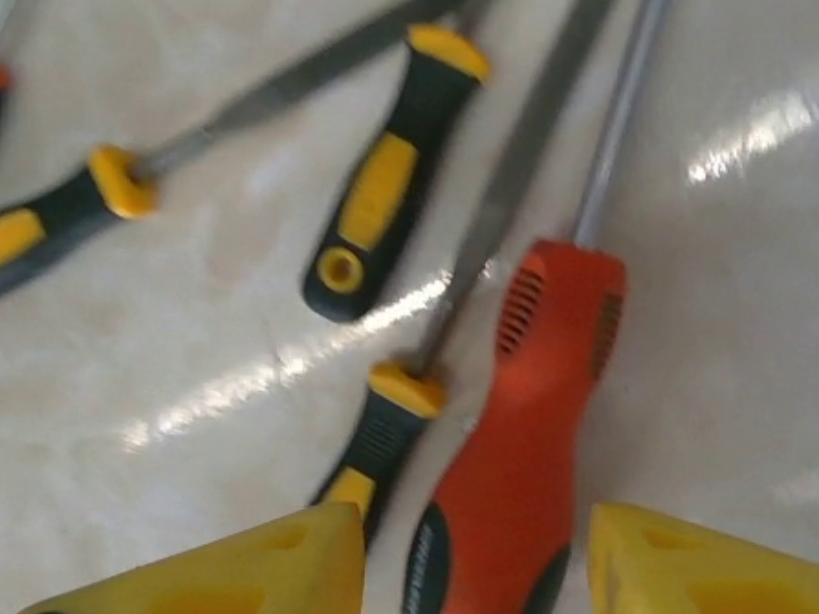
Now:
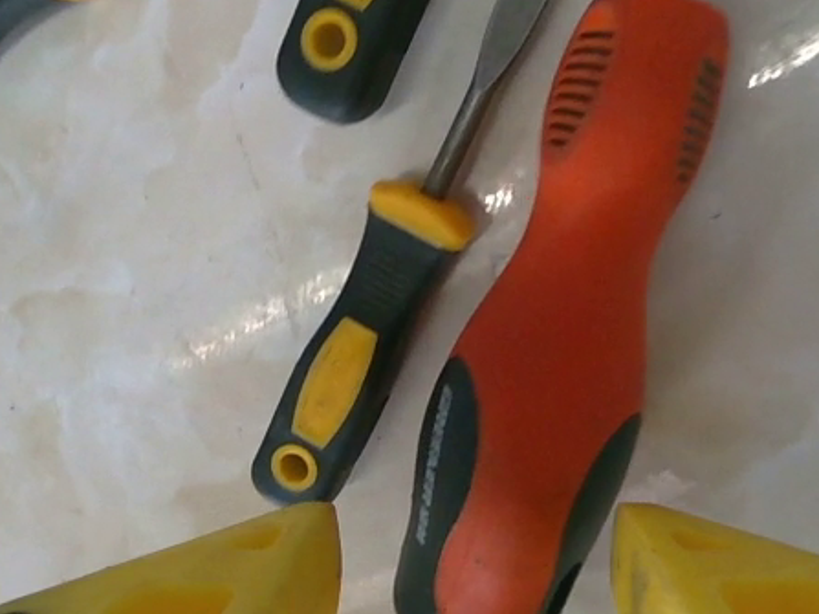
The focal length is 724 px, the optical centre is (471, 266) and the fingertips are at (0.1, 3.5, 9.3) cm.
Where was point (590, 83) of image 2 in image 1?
[528, 311]
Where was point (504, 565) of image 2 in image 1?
out of view
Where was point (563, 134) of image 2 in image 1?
[510, 344]
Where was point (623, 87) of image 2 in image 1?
[551, 314]
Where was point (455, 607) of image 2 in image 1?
out of view
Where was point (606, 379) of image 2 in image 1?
[543, 522]
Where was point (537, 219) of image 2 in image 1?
[493, 404]
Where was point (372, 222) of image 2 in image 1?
[370, 396]
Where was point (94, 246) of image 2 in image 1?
[142, 401]
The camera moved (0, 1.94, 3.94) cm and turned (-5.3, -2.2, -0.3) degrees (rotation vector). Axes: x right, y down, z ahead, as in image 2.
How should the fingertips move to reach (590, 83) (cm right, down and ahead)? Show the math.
Match in image 1: (528, 311)
Lens distortion: small
With the camera's turn undone = (528, 311) rotated by (5.3, 2.2, 0.3) degrees = (556, 244)
Disparity in y = 244 - 83 = 161 px
Pixels from centre = 244 - 266 = -22 px
Depth = (focal length * move down - pixels from centre * move ahead) / disparity = (724 * 1.94 - (-22) * 3.94) / 161 = (1404.56 - (-86.68)) / 161 = 1491.24 / 161 = 9.3 cm
Right of the camera = (x - centre x) * depth / focal length = (590 - 471) * 9.3 / 724 = 1.5 cm
Down from the camera = (y - centre y) * depth / focal length = (83 - 266) * 9.3 / 724 = -2.4 cm
Offset = (right, down, depth) - fingertips = (1.5, -2.4, 9.3) - (0.1, 3.5, 9.3) = (1.4, -5.9, 0.0) cm
Is that point where the fingertips would close? no
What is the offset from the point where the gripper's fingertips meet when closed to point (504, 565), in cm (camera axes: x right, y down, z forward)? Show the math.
Match in image 1: out of view, so can't triangulate
Depth by eye ≈ 9.5 cm
Right of the camera = (x - centre x) * depth / focal length = (504 - 471) * 9.5 / 724 = 0.4 cm
Down from the camera = (y - centre y) * depth / focal length = (565 - 266) * 9.5 / 724 = 3.9 cm
Offset = (right, down, depth) - fingertips = (0.4, 3.9, 9.5) - (0.1, 3.5, 9.3) = (0.3, 0.4, 0.2) cm
Is that point where the fingertips would close? yes
